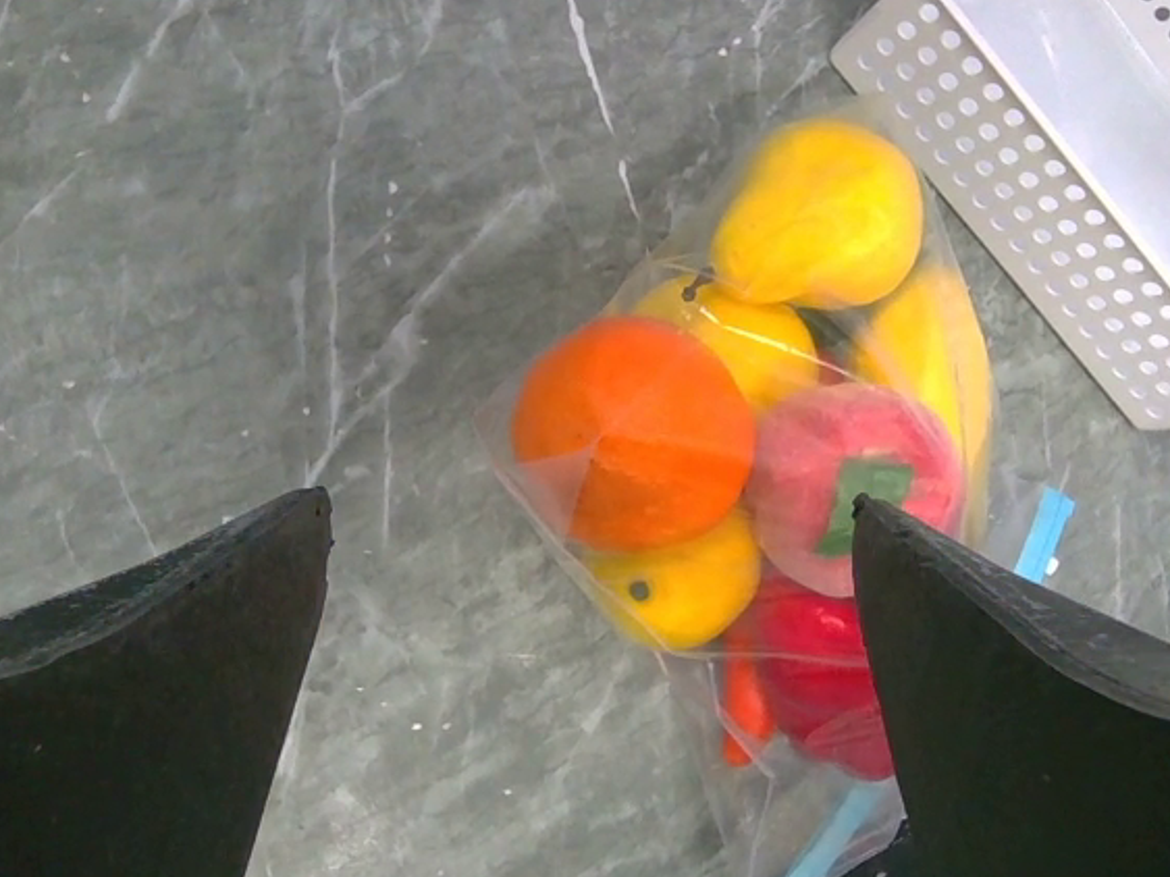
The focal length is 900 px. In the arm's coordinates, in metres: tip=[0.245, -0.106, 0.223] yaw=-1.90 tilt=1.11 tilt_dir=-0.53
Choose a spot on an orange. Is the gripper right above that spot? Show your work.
Orange: pixel (630, 420)
Where the gripper would land: (401, 546)
Offset right in the picture ~ 0.044 m
Offset up in the picture ~ 0.033 m
Picture right, in the arm's axes = (cos(yaw), sin(yaw)) = (cos(-1.90), sin(-1.90)) = (-0.323, -0.946)
Picture up, in the arm's axes = (-sin(yaw), cos(yaw)) = (0.946, -0.323)
Move = offset right * picture right + offset up * picture up = 0.044 * (-0.323, -0.946) + 0.033 * (0.946, -0.323) = (0.017, -0.052) m
Target = tip + move = (0.245, -0.106) + (0.017, -0.052) = (0.262, -0.158) m
Distance to move = sqrt(0.017**2 + (-0.052)**2) = 0.055 m
Lined up (within 0.02 m)? 0.055 >= 0.02, so no
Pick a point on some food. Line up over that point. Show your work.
Food: pixel (819, 225)
Where the gripper would land: (401, 546)
Offset right in the picture ~ 0.120 m
Offset up in the picture ~ 0.109 m
Picture right, in the arm's axes = (cos(yaw), sin(yaw)) = (cos(-1.90), sin(-1.90)) = (-0.323, -0.946)
Picture up, in the arm's axes = (-sin(yaw), cos(yaw)) = (0.946, -0.323)
Move = offset right * picture right + offset up * picture up = 0.120 * (-0.323, -0.946) + 0.109 * (0.946, -0.323) = (0.064, -0.149) m
Target = tip + move = (0.245, -0.106) + (0.064, -0.149) = (0.309, -0.255) m
Distance to move = sqrt(0.064**2 + (-0.149)**2) = 0.162 m
Lined up already (within 0.02 m)? 0.162 >= 0.02, so no
